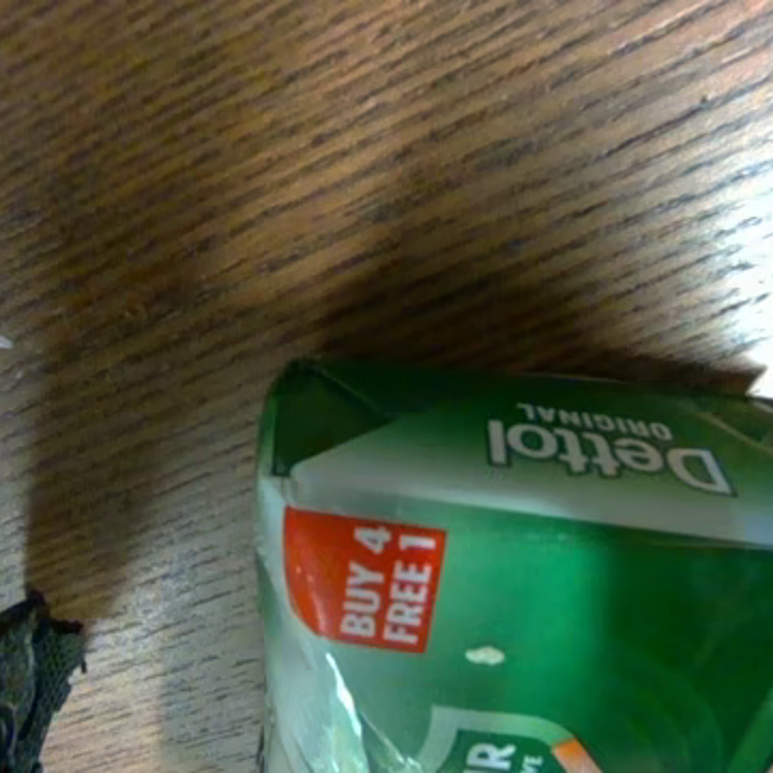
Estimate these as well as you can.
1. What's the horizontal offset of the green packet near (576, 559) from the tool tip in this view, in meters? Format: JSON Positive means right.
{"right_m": 0.015}
